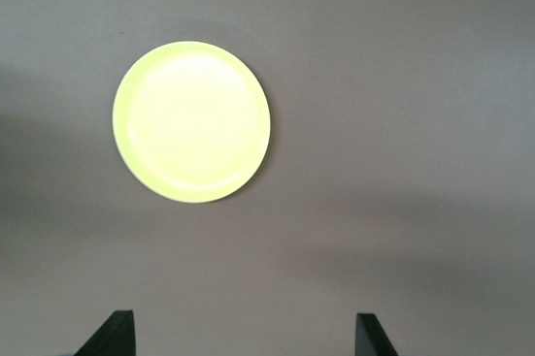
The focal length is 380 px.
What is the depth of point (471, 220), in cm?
44.7
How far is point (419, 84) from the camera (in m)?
0.42
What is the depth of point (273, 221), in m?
0.46
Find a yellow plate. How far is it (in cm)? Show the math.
Pixel: (190, 113)
Edge pixels: (191, 42), (191, 202)
Apparent size = 202 − 42 = 160 px
Physical size ≈ 18.4 cm
Depth = focal length × physical size ÷ apparent size = 380 × 18.4 ÷ 160 = 43.7 cm
